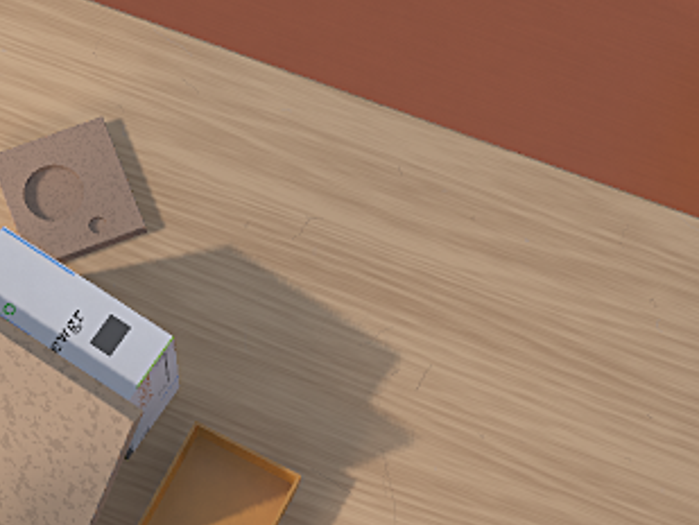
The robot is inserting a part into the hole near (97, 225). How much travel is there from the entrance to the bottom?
Around 4mm
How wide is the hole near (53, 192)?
Around 33mm
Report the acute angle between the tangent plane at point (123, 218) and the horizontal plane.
Around 1°
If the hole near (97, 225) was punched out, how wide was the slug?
Around 10mm
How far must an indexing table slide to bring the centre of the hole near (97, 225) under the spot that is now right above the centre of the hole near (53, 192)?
Around 31mm
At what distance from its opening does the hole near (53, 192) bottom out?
Around 6mm
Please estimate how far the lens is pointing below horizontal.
Around 71°
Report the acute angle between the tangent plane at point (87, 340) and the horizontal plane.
Around 0°
